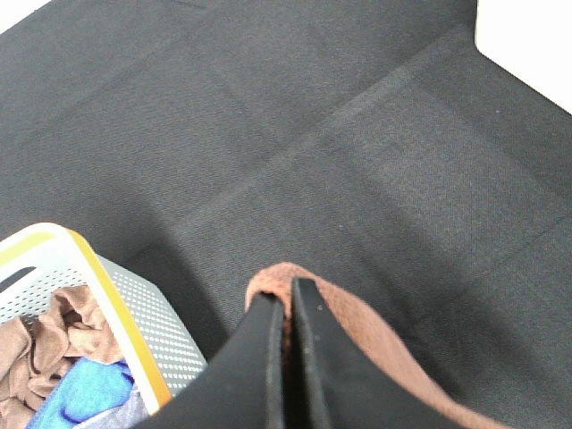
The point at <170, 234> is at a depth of 626 mm.
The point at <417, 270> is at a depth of 521 mm.
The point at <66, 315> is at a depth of 540 mm.
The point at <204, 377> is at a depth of 73 mm.
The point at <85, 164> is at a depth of 718 mm.
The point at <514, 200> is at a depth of 526 mm.
